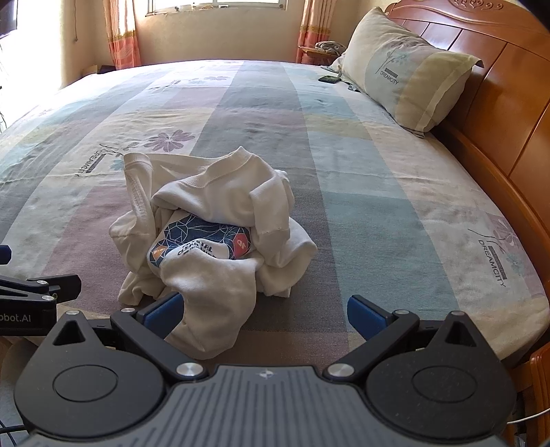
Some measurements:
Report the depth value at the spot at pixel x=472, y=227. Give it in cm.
The depth is 39.1 cm.

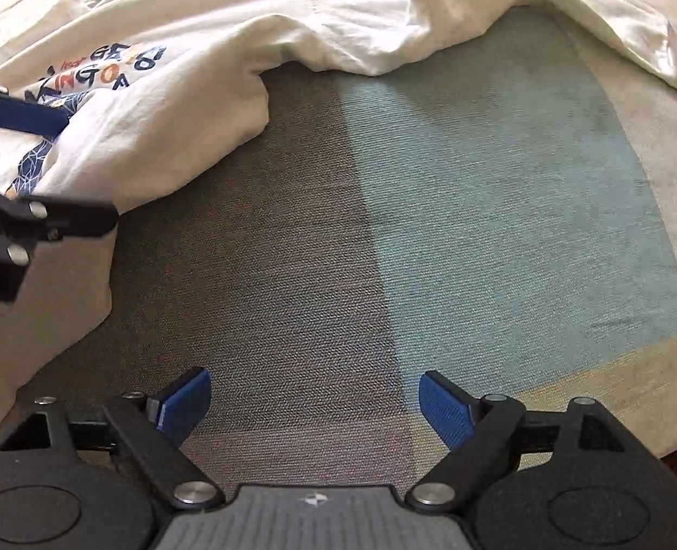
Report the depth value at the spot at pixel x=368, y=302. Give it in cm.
The depth is 19.5 cm.

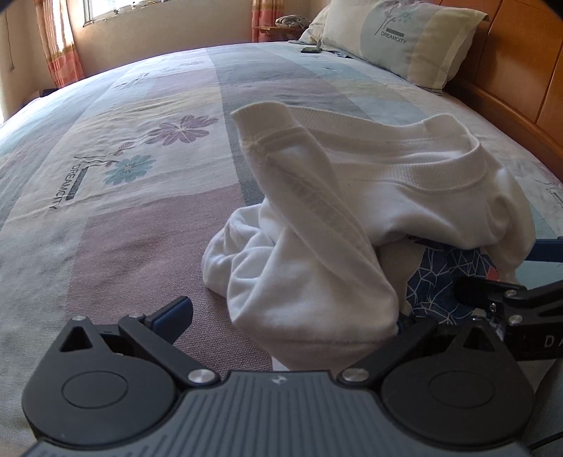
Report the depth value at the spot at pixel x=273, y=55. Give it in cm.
The depth is 81.4 cm.

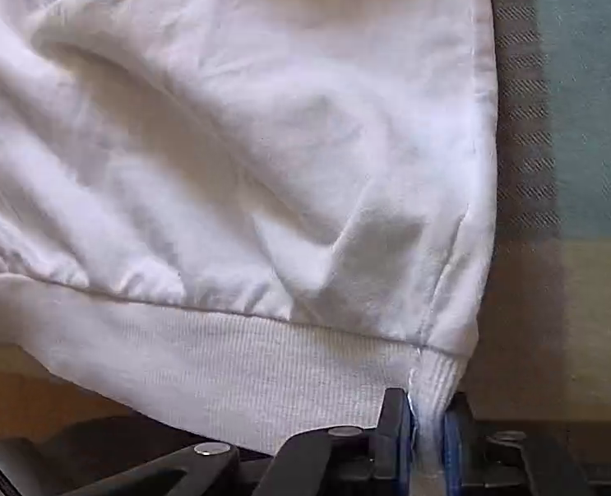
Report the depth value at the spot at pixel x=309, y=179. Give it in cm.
The depth is 16.4 cm.

